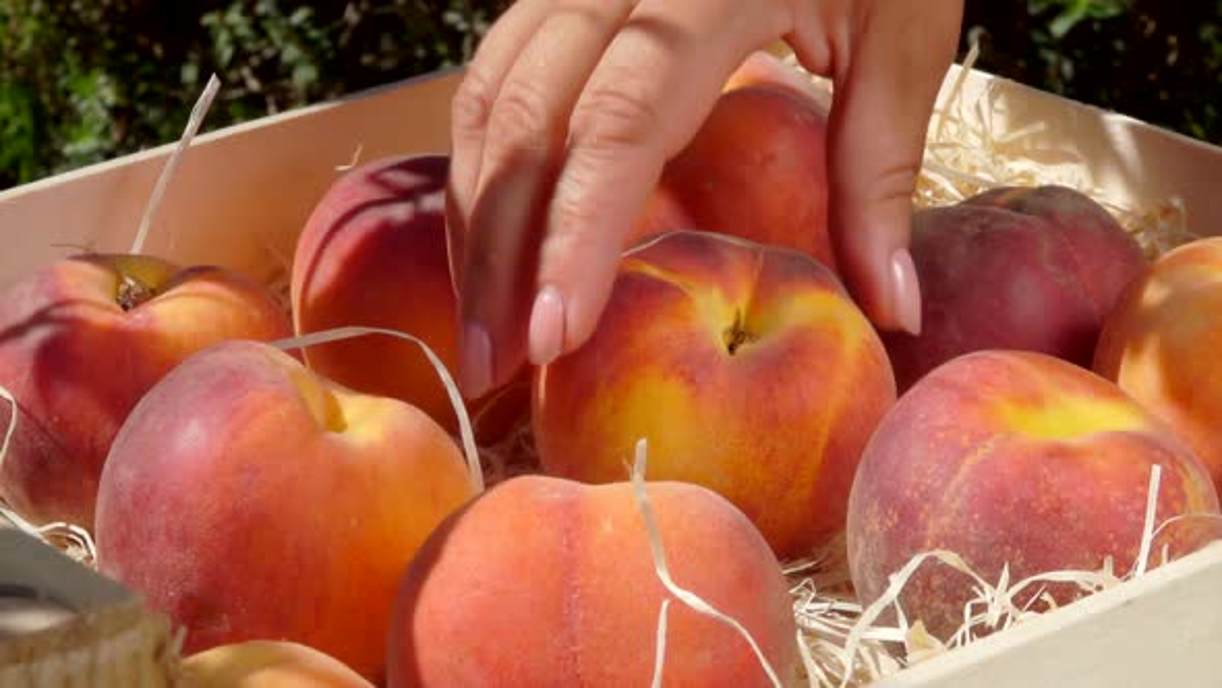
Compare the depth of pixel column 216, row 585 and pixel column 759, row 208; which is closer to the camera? pixel column 216, row 585
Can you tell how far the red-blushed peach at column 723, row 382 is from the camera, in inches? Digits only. 22.7
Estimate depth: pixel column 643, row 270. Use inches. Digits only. 23.5
